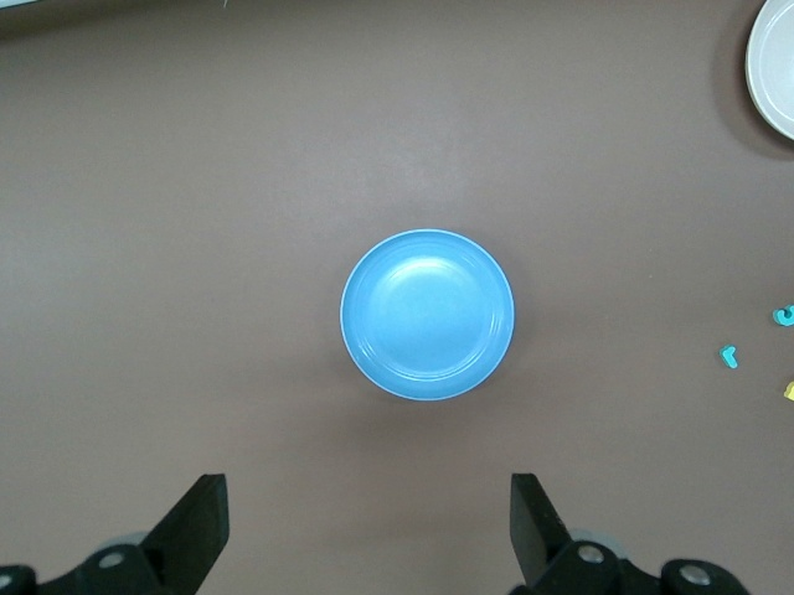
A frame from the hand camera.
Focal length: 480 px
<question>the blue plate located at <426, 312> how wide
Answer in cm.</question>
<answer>~19.7 cm.</answer>
